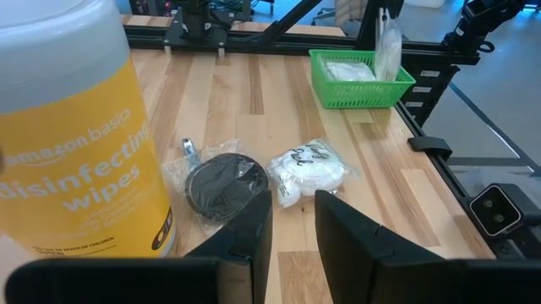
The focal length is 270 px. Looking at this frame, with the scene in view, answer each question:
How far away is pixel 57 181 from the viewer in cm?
13.7

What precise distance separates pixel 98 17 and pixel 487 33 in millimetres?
737

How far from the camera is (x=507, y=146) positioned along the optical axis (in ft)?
5.872

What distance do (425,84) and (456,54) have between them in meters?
0.086

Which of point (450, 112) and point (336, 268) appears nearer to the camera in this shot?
point (336, 268)

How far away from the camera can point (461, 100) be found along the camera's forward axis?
218.1 cm

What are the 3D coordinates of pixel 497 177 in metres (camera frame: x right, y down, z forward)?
(0.550, 0.056, 0.661)

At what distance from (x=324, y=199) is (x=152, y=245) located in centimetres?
18.3

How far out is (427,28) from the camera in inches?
121.16

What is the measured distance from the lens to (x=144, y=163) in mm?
180

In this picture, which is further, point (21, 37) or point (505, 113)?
point (505, 113)

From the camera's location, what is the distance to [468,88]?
233.8 centimetres

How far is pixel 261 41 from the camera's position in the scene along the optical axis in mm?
575

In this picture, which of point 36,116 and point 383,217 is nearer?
point 36,116

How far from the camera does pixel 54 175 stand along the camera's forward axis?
13.3 centimetres

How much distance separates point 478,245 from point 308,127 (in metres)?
0.252

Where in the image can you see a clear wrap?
(222, 184)

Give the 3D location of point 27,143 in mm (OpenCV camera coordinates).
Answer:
(-107, -5, 119)
